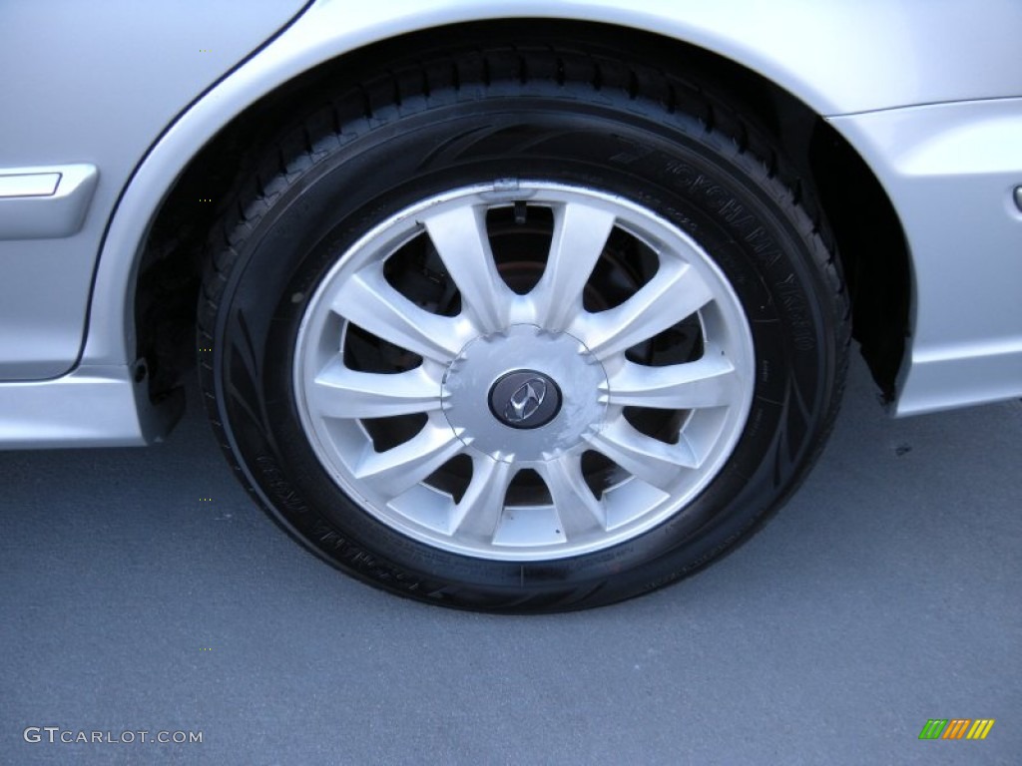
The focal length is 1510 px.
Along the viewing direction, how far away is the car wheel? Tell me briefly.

Roughly 4.8 ft.

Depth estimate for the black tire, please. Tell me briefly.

Somewhere near 4.5 ft.

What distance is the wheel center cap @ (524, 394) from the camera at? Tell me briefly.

It's 4.9 ft away.

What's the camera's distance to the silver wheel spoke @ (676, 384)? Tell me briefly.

Estimated at 4.9 ft.

